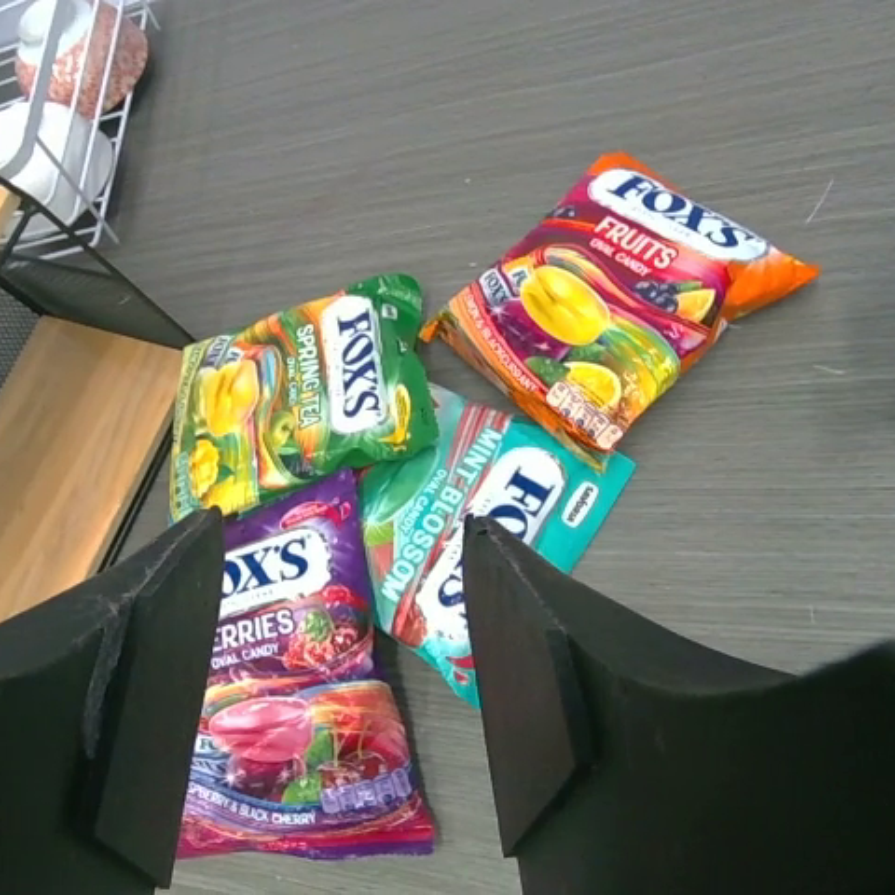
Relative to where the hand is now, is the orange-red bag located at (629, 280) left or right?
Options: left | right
right
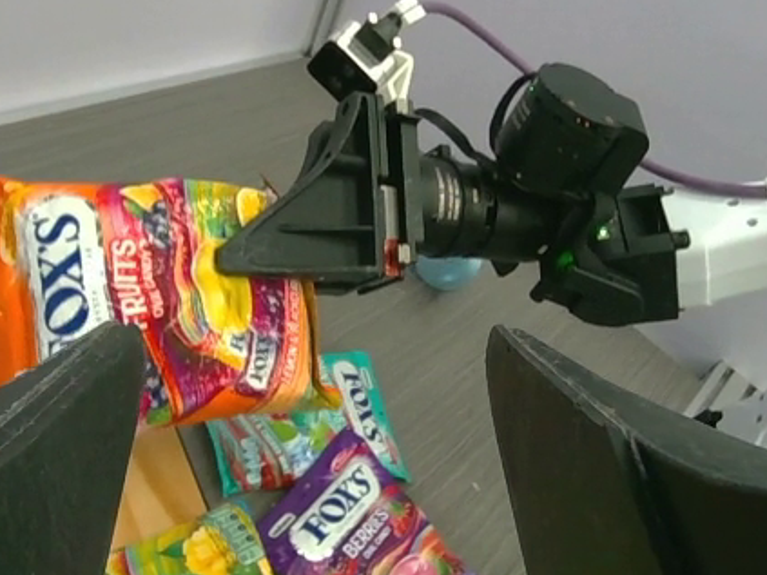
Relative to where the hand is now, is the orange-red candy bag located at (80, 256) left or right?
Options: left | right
left
